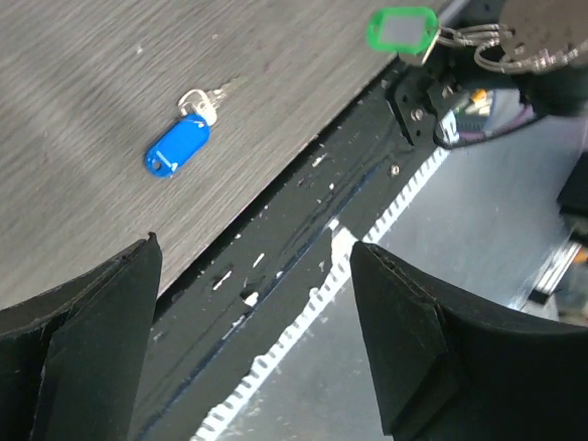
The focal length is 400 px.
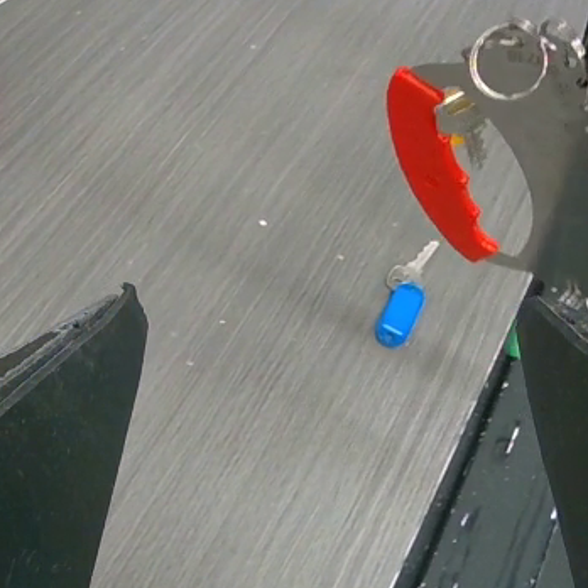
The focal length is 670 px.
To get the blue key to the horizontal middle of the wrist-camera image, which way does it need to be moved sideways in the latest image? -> left
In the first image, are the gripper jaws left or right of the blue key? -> right
